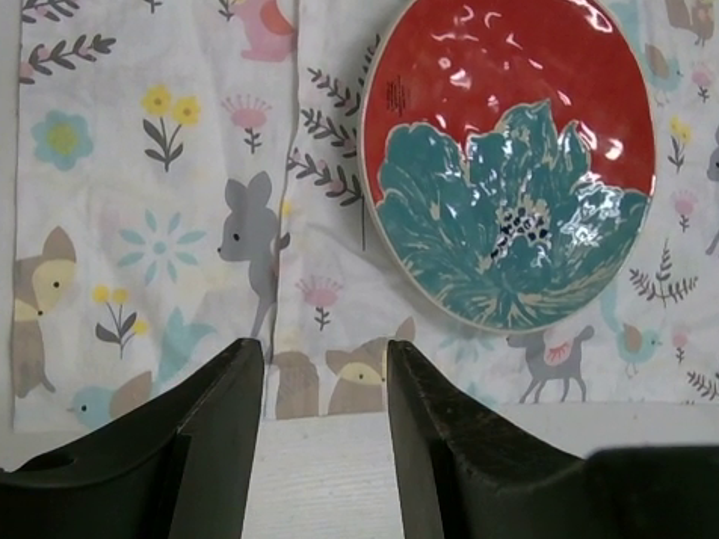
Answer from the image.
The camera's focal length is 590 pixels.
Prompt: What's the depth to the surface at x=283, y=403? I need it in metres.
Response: 0.322

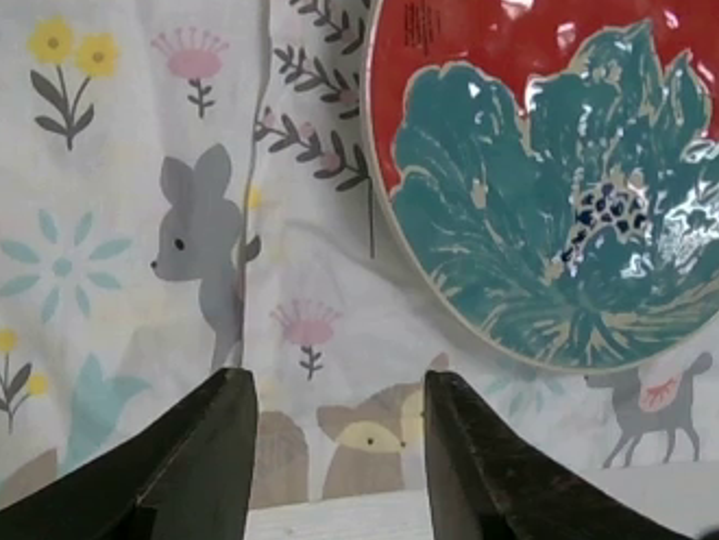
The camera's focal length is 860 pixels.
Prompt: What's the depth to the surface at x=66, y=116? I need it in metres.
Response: 0.277

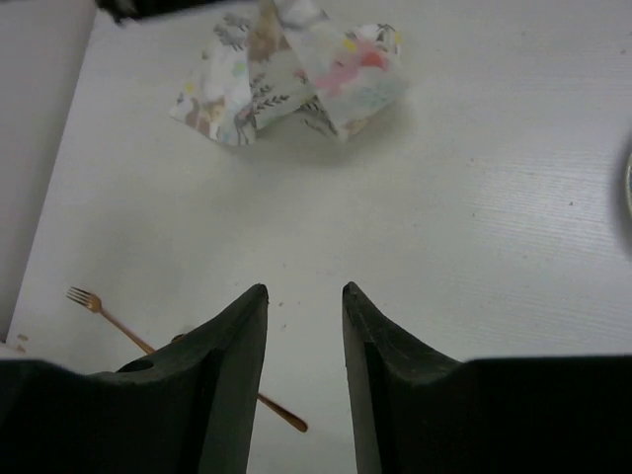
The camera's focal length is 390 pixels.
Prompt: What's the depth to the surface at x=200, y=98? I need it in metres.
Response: 0.570

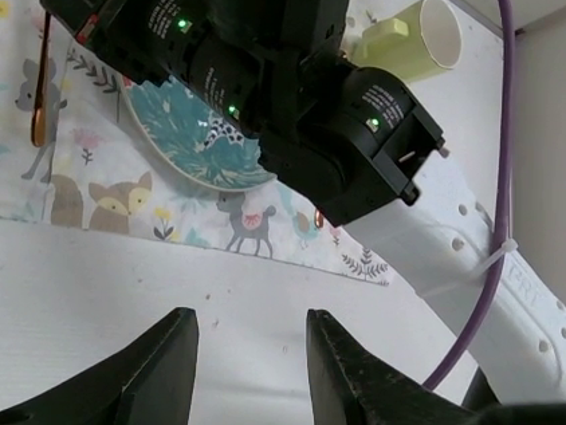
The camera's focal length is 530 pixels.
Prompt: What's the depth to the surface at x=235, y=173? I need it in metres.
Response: 0.511

